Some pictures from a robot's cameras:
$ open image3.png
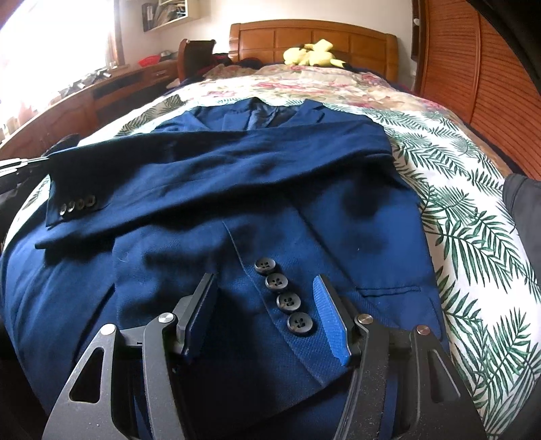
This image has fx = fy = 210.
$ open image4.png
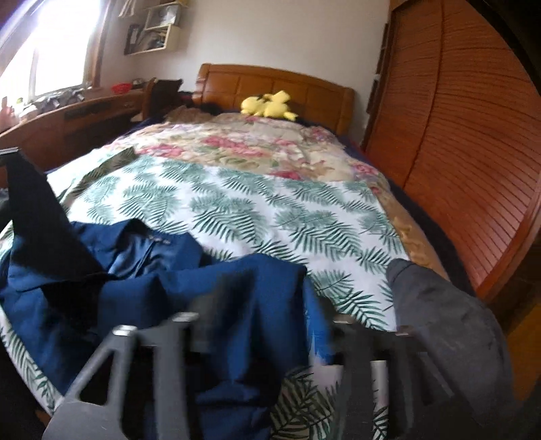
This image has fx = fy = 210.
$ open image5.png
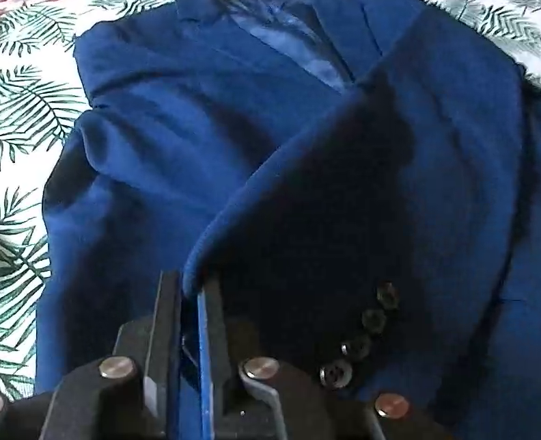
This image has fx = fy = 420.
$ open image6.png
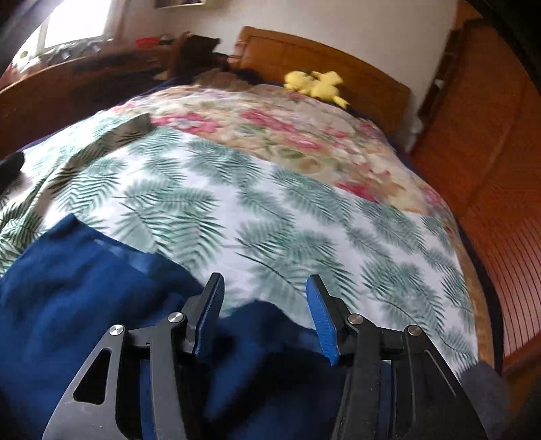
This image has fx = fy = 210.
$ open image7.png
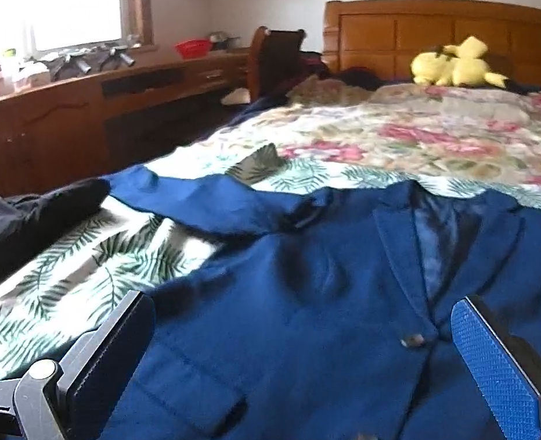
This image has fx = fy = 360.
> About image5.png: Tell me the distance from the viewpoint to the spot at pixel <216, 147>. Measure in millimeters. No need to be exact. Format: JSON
{"result_mm": 251}
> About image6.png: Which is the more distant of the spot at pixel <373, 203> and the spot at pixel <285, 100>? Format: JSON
{"result": "spot at pixel <285, 100>"}
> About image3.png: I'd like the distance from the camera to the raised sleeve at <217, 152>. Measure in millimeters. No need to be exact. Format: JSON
{"result_mm": 205}
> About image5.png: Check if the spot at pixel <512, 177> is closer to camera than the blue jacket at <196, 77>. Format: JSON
{"result": true}
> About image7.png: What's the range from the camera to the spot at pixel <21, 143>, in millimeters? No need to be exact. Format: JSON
{"result_mm": 934}
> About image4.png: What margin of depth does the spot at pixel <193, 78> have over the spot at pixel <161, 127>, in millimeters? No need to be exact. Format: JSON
{"result_mm": 508}
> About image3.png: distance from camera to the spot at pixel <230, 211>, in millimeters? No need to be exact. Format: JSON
{"result_mm": 152}
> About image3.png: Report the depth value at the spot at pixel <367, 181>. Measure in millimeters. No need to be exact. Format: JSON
{"result_mm": 183}
